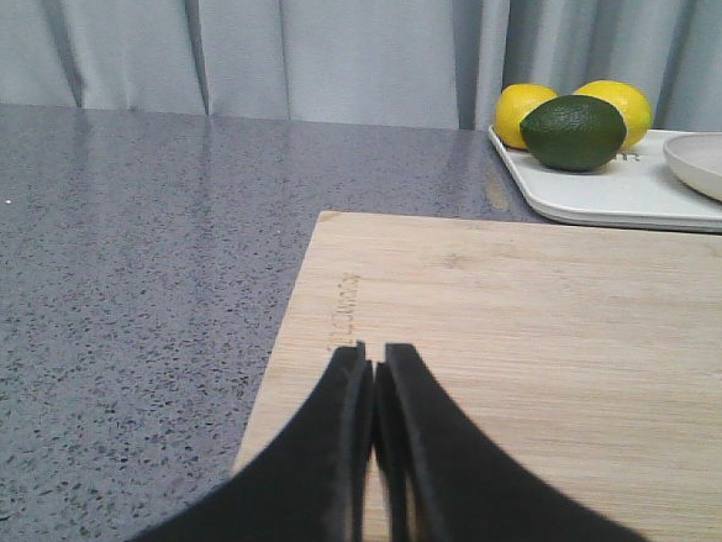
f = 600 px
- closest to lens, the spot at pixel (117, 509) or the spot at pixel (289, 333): spot at pixel (117, 509)
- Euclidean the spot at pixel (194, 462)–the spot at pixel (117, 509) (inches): 1
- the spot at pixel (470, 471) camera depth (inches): 3
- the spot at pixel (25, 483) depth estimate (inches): 8
